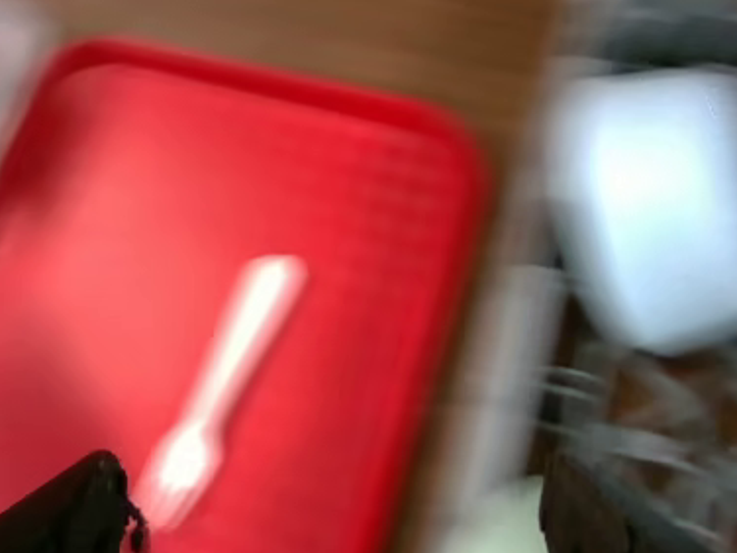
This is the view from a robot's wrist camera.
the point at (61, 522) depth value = 7 centimeters.
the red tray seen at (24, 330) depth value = 37 centimeters.
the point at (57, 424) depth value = 36 centimeters.
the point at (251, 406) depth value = 35 centimeters.
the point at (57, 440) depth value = 36 centimeters.
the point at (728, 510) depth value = 31 centimeters.
